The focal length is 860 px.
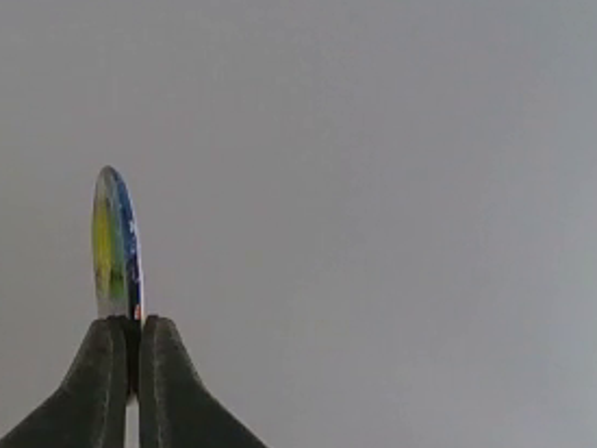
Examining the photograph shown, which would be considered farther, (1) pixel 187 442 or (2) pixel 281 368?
(2) pixel 281 368

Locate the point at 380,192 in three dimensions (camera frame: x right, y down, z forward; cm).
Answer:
(6.7, -2.7, 75.1)

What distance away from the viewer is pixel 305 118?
69.5 centimetres

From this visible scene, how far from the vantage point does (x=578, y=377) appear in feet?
3.023

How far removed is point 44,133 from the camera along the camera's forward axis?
0.643 m

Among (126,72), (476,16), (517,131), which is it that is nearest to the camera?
(126,72)

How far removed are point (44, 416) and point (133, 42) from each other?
0.560 metres

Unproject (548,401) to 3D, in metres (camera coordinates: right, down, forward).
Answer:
(0.250, 0.181, 0.930)

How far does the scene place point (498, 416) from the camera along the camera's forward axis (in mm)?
928

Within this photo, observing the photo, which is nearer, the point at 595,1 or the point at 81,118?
the point at 81,118

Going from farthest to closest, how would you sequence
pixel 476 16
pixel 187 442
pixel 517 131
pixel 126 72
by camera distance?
pixel 517 131, pixel 476 16, pixel 126 72, pixel 187 442

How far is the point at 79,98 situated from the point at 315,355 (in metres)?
0.349

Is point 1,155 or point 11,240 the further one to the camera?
point 11,240

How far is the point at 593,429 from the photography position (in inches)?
38.25

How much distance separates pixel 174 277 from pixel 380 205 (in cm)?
18.9

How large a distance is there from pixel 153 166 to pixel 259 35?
13.4cm

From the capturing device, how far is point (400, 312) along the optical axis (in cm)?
82.6

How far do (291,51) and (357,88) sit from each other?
0.209ft

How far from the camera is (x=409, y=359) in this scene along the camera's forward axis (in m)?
0.861

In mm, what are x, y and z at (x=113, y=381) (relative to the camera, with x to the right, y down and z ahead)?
(-24, 20, 107)

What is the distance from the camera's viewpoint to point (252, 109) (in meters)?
0.680

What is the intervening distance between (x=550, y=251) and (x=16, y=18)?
513mm

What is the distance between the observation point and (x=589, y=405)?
94.7cm
